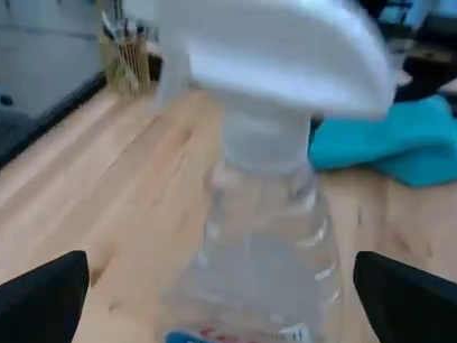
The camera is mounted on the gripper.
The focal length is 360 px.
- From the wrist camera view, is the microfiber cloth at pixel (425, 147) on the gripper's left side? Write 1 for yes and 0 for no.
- 0
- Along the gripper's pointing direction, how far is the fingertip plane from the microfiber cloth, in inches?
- 13.5 in
